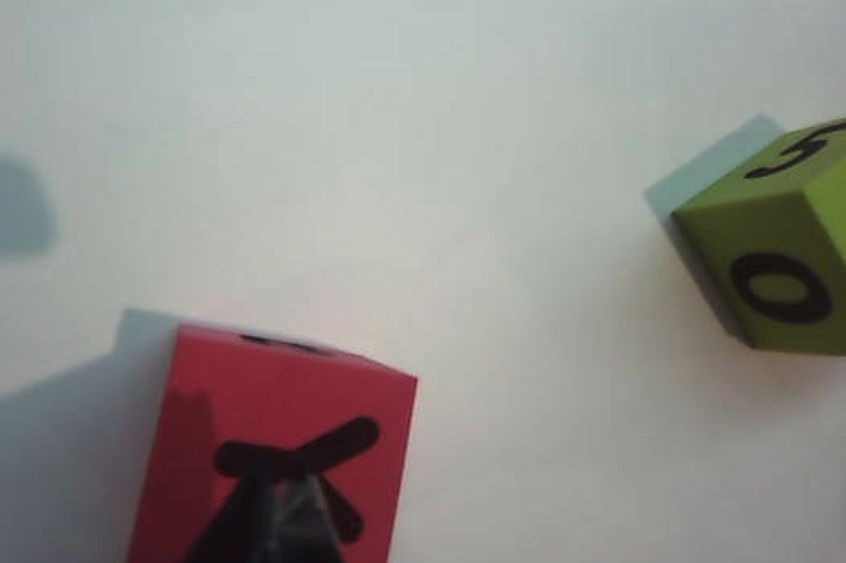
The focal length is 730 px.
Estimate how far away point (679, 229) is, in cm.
22.6
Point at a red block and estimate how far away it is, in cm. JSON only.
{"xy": [332, 404], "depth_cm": 14.6}
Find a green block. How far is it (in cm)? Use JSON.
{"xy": [769, 230], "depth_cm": 19.3}
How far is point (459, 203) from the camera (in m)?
0.213
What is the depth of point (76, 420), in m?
0.184
